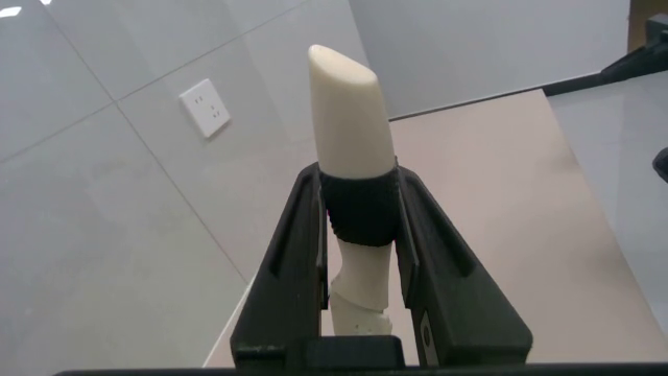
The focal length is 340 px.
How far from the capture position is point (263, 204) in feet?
2.41

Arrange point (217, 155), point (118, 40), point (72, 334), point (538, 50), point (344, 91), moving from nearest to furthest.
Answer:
point (344, 91) < point (72, 334) < point (118, 40) < point (217, 155) < point (538, 50)

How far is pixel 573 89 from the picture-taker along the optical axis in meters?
2.27

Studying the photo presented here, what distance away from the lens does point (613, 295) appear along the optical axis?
41.7cm

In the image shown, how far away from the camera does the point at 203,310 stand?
0.56 metres

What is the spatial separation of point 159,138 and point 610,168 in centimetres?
211.8

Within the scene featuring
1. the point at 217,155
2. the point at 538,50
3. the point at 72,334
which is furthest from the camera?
the point at 538,50

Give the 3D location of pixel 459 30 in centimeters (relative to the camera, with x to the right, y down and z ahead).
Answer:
(75.5, -96.7, 200.3)

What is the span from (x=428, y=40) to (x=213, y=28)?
1699 mm

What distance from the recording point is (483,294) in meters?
0.07

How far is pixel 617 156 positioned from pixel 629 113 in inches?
20.58

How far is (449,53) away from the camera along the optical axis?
2.07m

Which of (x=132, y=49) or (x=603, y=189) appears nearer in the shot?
(x=132, y=49)

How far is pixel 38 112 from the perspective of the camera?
14.96 inches

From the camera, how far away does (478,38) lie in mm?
2034

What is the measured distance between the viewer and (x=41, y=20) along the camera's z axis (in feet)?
1.28

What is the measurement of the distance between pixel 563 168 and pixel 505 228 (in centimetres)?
18.6

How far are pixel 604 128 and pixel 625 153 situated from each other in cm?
28.2

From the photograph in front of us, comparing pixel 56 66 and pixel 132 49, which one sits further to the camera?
pixel 132 49

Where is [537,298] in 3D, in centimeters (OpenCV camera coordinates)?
(27.2, 13.8, 44.9)

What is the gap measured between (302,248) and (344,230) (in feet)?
0.08

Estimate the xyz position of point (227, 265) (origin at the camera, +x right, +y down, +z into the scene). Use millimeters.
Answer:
(-191, 131, 619)

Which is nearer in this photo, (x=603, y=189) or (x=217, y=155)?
(x=217, y=155)
